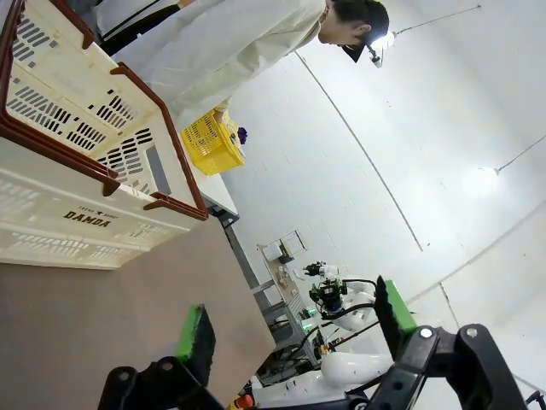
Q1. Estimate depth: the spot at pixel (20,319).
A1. 0.26 metres

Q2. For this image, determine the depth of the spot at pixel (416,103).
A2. 3.65 metres

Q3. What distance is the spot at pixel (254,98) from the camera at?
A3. 4.36 metres

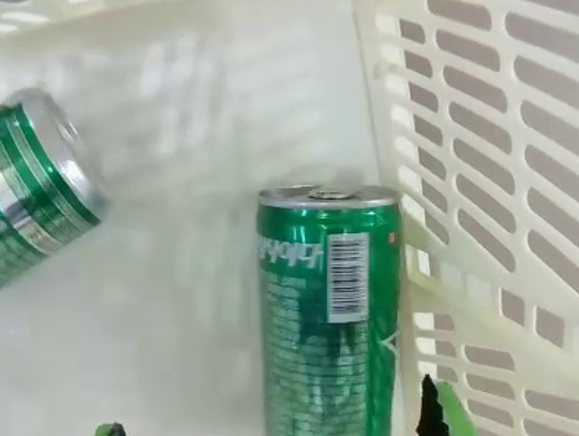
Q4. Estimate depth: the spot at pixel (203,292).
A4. 0.21 metres

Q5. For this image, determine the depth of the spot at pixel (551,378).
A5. 0.13 metres

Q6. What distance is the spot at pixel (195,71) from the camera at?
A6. 0.19 metres

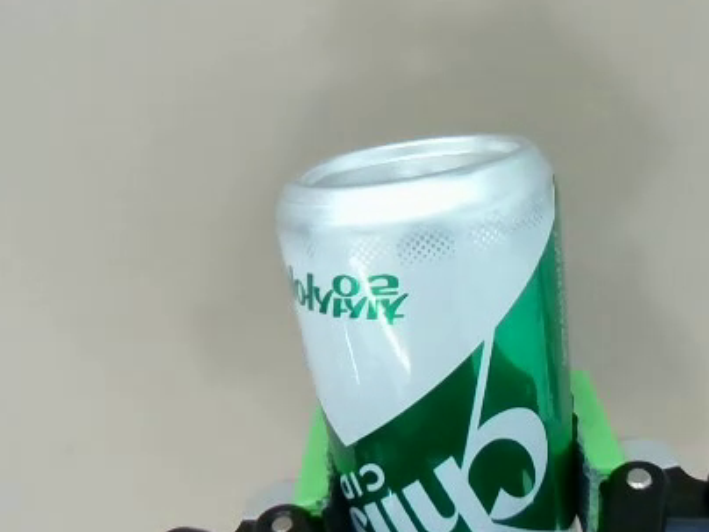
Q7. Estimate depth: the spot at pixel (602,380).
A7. 0.21 metres

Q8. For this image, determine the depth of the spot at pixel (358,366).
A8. 0.10 metres

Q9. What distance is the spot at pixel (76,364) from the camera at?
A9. 0.22 metres

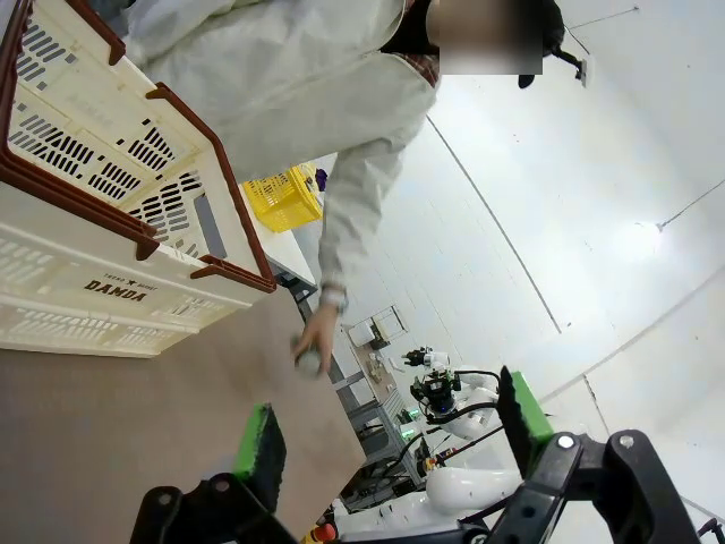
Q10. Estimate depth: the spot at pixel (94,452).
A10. 0.32 metres

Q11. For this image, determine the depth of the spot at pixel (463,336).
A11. 3.75 metres

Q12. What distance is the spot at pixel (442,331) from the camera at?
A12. 3.82 metres

